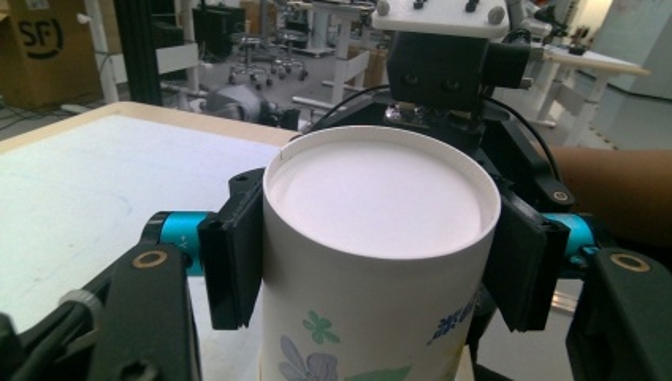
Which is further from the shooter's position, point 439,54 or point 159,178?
point 159,178

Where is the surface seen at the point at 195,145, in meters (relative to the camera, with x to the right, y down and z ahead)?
(-0.194, -0.062, 0.474)

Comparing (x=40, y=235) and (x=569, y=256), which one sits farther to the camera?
(x=40, y=235)

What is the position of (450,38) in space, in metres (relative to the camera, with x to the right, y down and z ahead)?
(0.048, -0.063, 0.143)

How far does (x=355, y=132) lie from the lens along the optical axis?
0.106 m

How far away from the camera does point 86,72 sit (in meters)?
2.213

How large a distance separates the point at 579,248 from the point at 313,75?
12.787ft

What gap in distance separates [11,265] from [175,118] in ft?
1.206

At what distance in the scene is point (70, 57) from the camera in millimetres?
2101

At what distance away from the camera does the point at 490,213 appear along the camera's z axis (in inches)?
3.25

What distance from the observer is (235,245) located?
75 millimetres

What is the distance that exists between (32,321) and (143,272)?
237 mm

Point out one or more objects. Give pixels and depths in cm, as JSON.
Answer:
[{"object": "cardboard box", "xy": [37, 48], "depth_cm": 192.6}]

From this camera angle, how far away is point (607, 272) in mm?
61

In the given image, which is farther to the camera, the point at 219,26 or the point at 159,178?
the point at 219,26

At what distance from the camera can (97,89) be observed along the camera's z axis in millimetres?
2315

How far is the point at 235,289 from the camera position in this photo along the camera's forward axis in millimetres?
77

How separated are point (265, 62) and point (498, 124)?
407.2 cm
